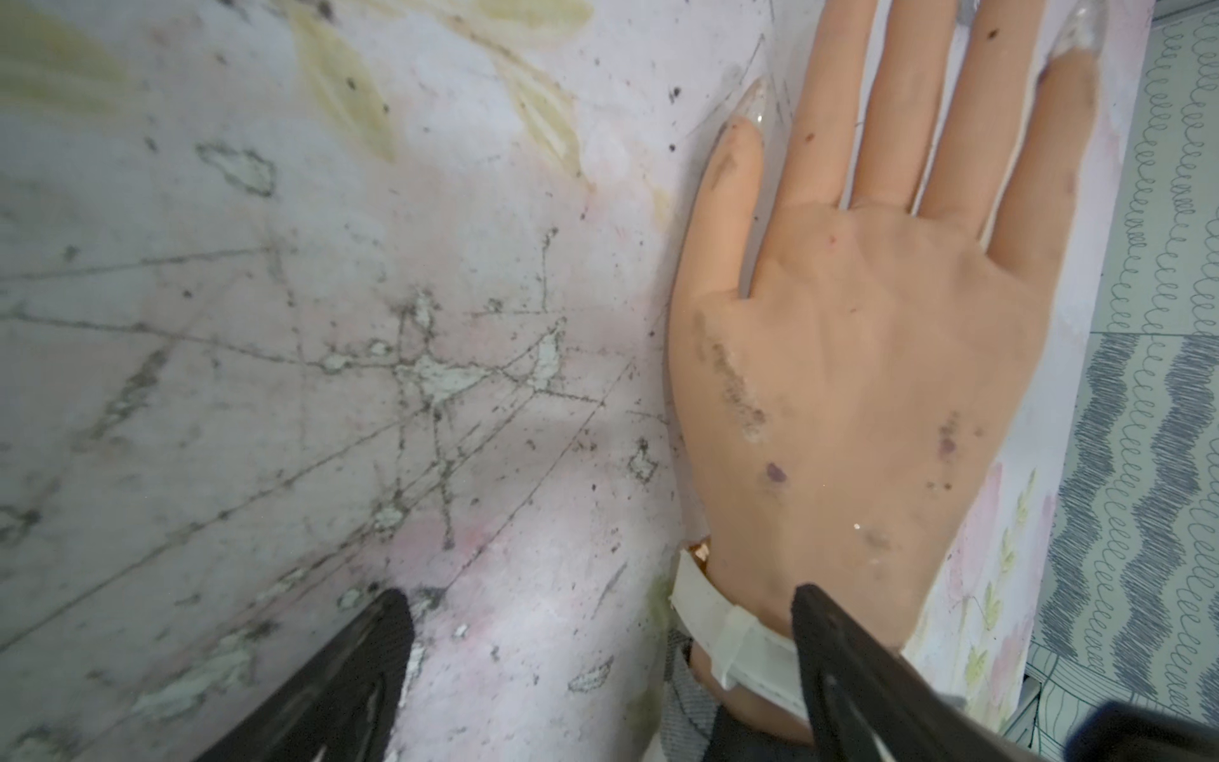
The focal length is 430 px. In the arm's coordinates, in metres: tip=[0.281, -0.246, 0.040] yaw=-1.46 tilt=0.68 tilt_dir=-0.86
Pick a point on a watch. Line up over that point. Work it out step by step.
Watch: at (722, 630)
Where the gripper would land: (547, 559)
Gap right in the image ~ 0.039 m
Gap up in the image ~ -0.018 m
Image right, in the arm's axes = (cos(yaw), sin(yaw)) = (cos(-1.46), sin(-1.46)) = (0.111, -0.994)
Image up, in the arm's axes = (-sin(yaw), cos(yaw)) = (0.994, 0.111)
Move = gap right * image right + gap up * image up = 0.039 * (0.111, -0.994) + (-0.018) * (0.994, 0.111) = (-0.014, -0.041) m
Goal = tip + move = (0.281, -0.246) + (-0.014, -0.041) = (0.267, -0.287) m
Length of the move = sqrt((-0.014)**2 + (-0.041)**2) = 0.043 m
Lined up before moving (within 0.02 m)? 0.043 >= 0.02, so no
